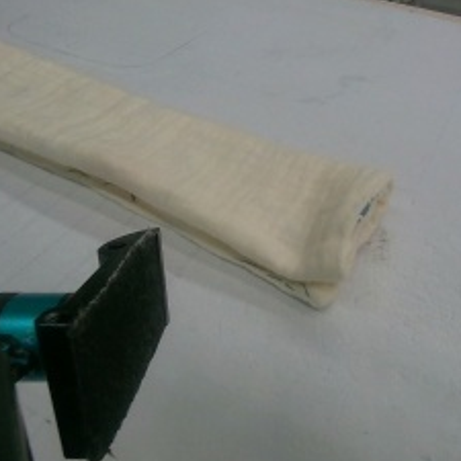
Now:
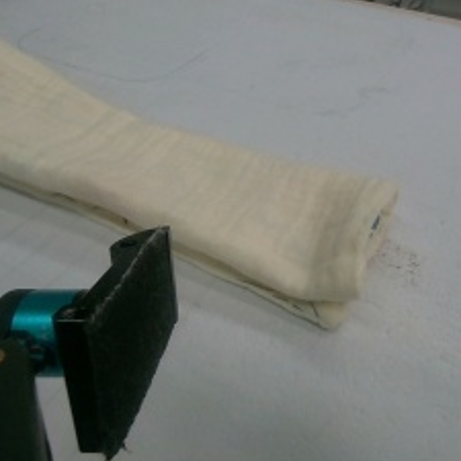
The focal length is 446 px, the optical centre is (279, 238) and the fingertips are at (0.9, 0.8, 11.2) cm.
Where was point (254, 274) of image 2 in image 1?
[249, 253]
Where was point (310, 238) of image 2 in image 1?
[304, 222]
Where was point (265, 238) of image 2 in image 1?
[262, 220]
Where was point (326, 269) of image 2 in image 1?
[316, 251]
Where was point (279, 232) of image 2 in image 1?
[275, 215]
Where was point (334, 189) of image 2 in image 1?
[331, 177]
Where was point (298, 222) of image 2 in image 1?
[294, 206]
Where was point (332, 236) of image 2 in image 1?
[324, 220]
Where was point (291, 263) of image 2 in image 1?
[285, 245]
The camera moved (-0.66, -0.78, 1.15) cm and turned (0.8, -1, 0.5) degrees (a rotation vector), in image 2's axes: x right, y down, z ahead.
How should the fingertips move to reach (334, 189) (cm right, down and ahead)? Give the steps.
Match in image 1: (331, 177)
Lens distortion: small
With the camera's turn undone = (331, 177) rotated by (-0.8, 1, -0.5) degrees = (338, 183)
Parallax in y = 183 - 189 = -6 px, too small to triangulate
Depth ~ 21.3 cm
Right of the camera = (x - centre x) * depth / focal length = (334 - 279) * 21.3 / 446 = 2.6 cm
Down from the camera = (y - centre y) * depth / focal length = (189 - 238) * 21.3 / 446 = -2.3 cm
Offset = (right, down, depth) - fingertips = (2.6, -2.3, 21.3) - (0.9, 0.8, 11.2) = (1.7, -3.1, 10.1) cm
Between the fingers? no
